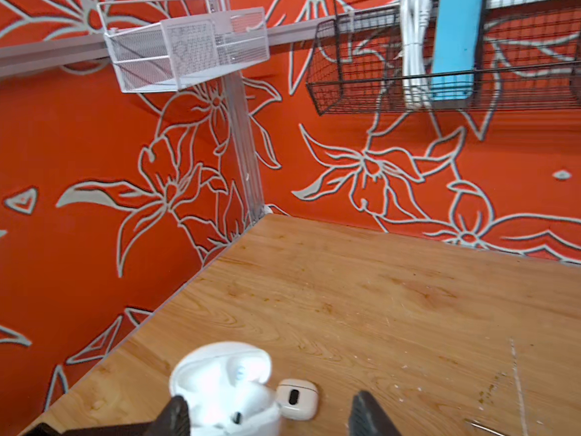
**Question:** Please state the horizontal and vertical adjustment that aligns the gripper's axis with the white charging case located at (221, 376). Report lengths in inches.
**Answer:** 0.9 inches to the left, 1.7 inches down.

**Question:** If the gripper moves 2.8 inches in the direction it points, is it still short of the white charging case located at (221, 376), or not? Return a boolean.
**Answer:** False

